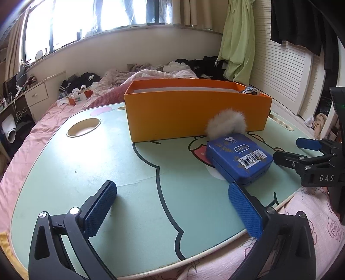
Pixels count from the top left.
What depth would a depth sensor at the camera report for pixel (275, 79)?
25.8 inches

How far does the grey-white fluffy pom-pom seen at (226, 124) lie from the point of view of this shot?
6.1 inches

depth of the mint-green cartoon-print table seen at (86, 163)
5.5 inches

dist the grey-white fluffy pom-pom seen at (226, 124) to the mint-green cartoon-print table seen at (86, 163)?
7.3 inches

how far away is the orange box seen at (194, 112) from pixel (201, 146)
1.8 inches

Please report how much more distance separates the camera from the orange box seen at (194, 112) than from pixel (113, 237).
3.5 inches

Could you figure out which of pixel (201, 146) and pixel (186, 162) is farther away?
pixel (201, 146)

